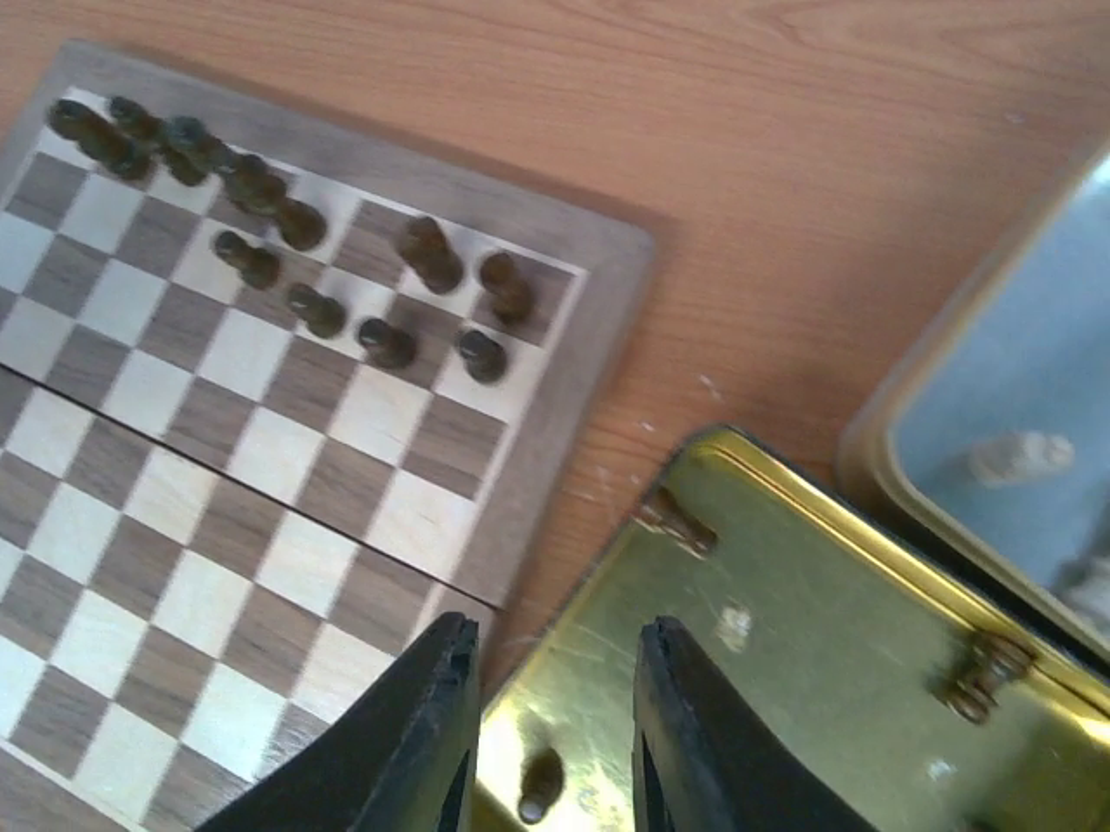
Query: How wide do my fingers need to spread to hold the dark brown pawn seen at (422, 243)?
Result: About 1.6 cm across.
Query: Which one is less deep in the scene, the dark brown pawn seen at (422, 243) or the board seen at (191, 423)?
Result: That's the dark brown pawn.
